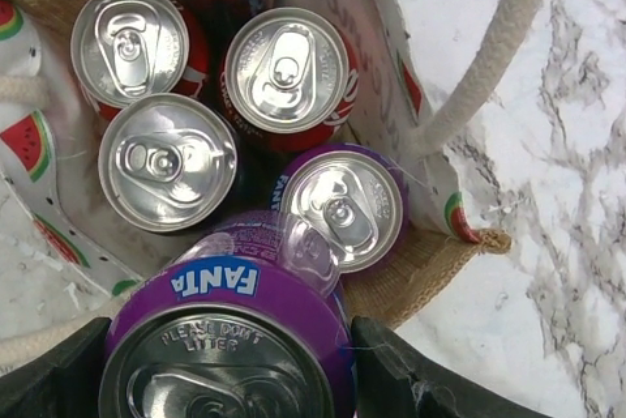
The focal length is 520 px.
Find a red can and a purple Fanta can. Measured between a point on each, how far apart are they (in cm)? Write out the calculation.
Red can: at (138, 45), depth ≈ 22.5 cm
Purple Fanta can: at (227, 391), depth ≈ 11.1 cm
Offset in the image plane ≈ 13.1 cm
Depth offset = 22.5 - 11.1 = 11.4 cm
Total distance = √(offset in the image plane² + depth offset²) = √(13.1² + 11.4²) = 17.4 cm
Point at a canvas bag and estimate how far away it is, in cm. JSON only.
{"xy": [25, 89], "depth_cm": 22.2}
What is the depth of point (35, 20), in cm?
22.2
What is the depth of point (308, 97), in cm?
22.4
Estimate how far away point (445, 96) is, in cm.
33.1
